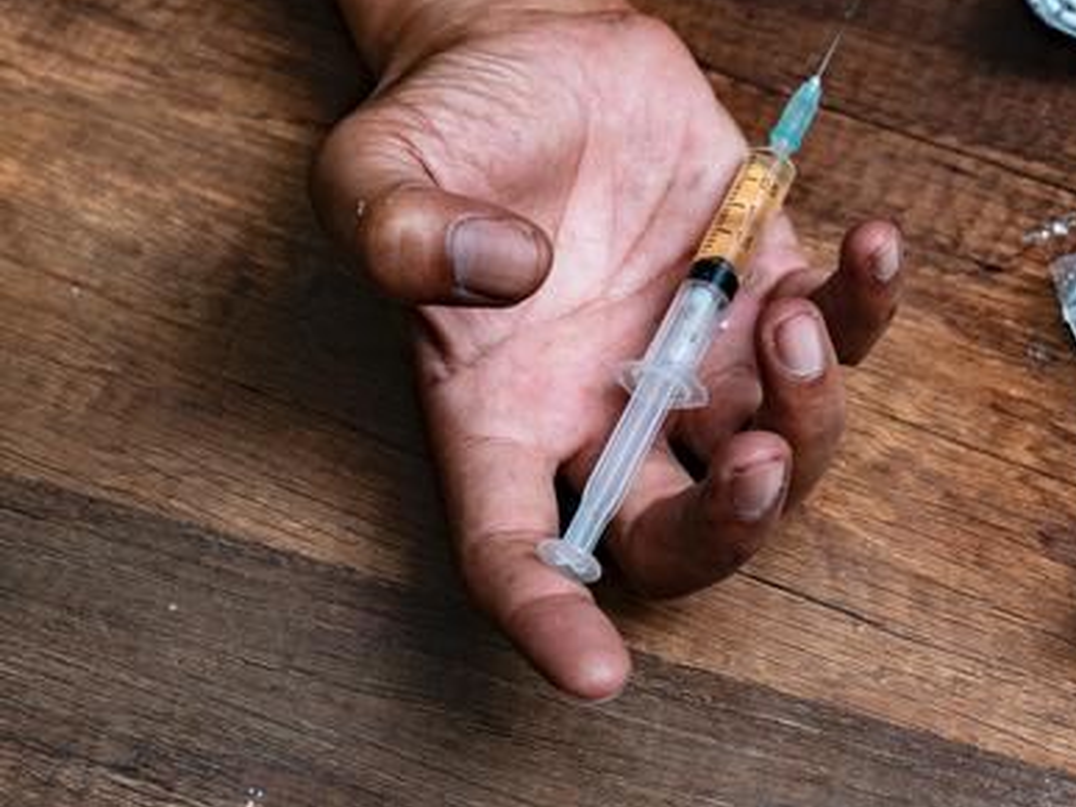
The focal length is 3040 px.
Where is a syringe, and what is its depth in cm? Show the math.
Location: (690, 326)
Edges: (563, 571), (835, 37)
Size in the image = √((835 − 563)² + (571 − 37)²) = 599 px
Real size ≈ 12.1 cm
Depth = focal length × real size / size in the image = 3040 × 12.1 / 599 = 61.4 cm
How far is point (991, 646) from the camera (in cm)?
62.1
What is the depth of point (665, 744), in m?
0.607
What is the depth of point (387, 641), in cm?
61.8
